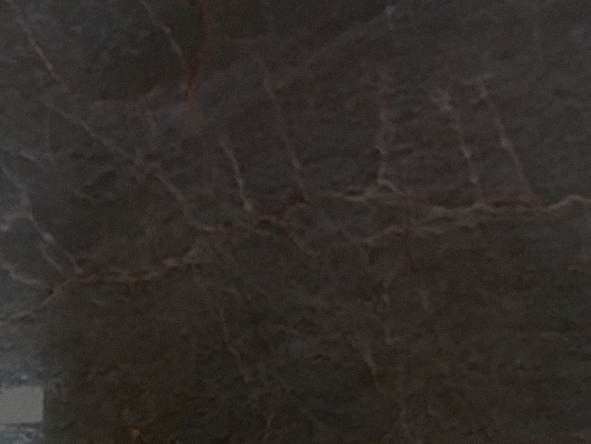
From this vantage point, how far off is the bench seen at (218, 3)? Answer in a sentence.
From where the picture was taken, the bench seen at (218, 3) is about 76 millimetres away.
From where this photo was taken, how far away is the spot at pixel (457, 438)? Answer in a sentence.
The distance from the camera to the spot at pixel (457, 438) comes out to 92 millimetres.
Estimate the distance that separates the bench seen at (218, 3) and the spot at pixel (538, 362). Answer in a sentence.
The direct distance between the bench seen at (218, 3) and the spot at pixel (538, 362) works out to 50 millimetres.
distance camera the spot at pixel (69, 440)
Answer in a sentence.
The distance from the camera to the spot at pixel (69, 440) comes out to 92 millimetres.
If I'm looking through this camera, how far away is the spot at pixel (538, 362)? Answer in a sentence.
From where the picture was taken, the spot at pixel (538, 362) is about 88 millimetres away.
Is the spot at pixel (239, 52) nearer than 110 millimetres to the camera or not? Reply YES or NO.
YES.
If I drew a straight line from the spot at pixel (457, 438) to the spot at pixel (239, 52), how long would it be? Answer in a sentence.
Measured point to point, the spot at pixel (457, 438) and the spot at pixel (239, 52) are 49 millimetres apart.
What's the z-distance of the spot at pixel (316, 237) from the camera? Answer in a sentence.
From the lens, the spot at pixel (316, 237) is about 84 millimetres away.
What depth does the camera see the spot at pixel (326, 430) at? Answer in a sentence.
The depth of the spot at pixel (326, 430) is 91 millimetres.
